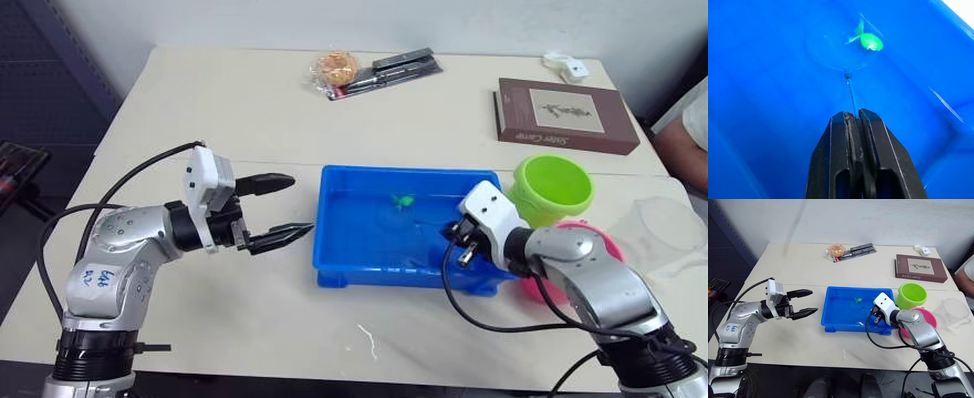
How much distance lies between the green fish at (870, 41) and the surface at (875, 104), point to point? They're about 2.5 in apart.
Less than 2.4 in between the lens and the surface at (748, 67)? No
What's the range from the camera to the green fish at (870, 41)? 6.4 in, roughly.
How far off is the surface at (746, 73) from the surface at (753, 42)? It comes to 1.4 in.
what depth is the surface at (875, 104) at The camera is 6.0 in from the surface at (875, 104).
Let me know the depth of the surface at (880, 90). The surface at (880, 90) sits about 6.3 in away.
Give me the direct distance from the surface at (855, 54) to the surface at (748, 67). 4.0 in or so.
